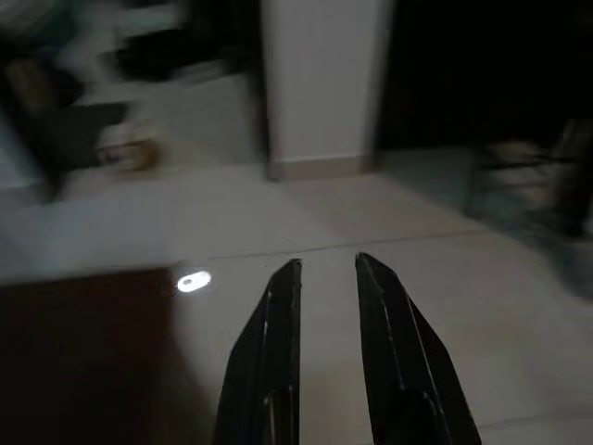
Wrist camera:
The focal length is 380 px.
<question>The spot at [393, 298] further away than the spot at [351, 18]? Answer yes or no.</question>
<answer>no</answer>
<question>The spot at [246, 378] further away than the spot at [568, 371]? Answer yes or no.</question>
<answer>no</answer>
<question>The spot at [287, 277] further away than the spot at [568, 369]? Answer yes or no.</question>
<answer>no</answer>
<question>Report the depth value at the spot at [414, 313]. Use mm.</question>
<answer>roughly 78 mm</answer>
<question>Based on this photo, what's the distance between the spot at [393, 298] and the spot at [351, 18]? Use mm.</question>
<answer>roughly 998 mm</answer>
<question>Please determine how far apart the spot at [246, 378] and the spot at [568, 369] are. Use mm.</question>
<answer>roughly 1037 mm</answer>
